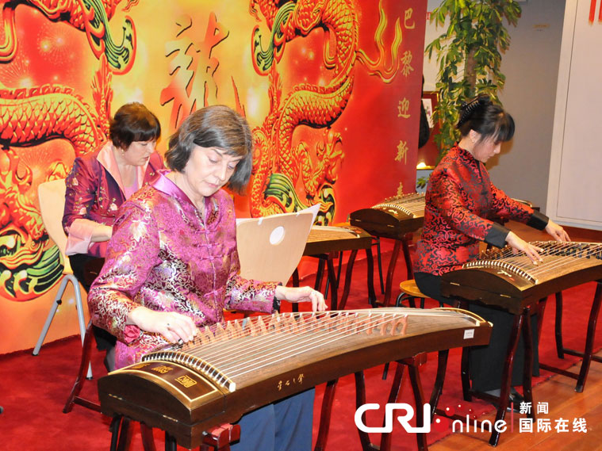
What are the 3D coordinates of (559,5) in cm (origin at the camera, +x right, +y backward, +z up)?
(300, -792, 255)

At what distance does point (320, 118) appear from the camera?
498 cm

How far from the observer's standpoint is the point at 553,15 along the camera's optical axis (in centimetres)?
798

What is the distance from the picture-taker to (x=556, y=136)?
7.06 m

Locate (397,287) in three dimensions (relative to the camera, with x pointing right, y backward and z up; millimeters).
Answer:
(703, -4970, -450)

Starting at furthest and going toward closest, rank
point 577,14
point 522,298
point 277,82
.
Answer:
point 577,14 → point 277,82 → point 522,298

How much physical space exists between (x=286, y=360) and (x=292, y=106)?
11.0 feet

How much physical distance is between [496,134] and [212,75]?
1832mm

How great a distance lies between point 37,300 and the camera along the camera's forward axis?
11.4 ft

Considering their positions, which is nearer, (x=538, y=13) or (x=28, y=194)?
(x=28, y=194)

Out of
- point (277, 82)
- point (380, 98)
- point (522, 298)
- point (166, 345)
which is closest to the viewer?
point (166, 345)

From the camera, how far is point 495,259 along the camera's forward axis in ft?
9.48

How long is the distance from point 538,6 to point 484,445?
22.2 ft

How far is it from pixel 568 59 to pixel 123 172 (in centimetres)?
534

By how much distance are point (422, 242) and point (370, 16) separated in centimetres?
279

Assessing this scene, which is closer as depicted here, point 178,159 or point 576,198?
point 178,159

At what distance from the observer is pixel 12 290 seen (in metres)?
3.35

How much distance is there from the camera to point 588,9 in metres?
6.66

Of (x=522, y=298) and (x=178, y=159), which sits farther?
(x=522, y=298)

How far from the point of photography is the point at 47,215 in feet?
10.4

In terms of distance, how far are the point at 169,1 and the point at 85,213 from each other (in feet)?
4.60

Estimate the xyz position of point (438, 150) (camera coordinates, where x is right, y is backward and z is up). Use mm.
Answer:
(1382, -6889, 759)

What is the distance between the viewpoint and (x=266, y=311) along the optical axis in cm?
203
